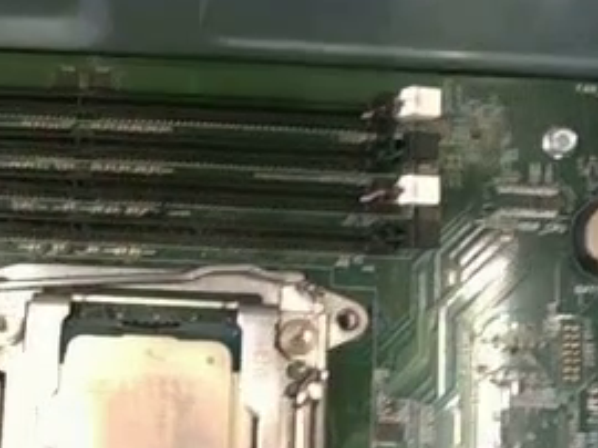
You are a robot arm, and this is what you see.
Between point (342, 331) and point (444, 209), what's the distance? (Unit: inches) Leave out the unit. 1.6
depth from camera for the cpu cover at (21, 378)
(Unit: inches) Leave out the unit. 7.7
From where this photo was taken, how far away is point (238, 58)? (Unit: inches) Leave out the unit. 8.6
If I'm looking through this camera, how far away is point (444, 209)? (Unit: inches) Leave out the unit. 8.8
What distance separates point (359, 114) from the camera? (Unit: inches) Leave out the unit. 8.7
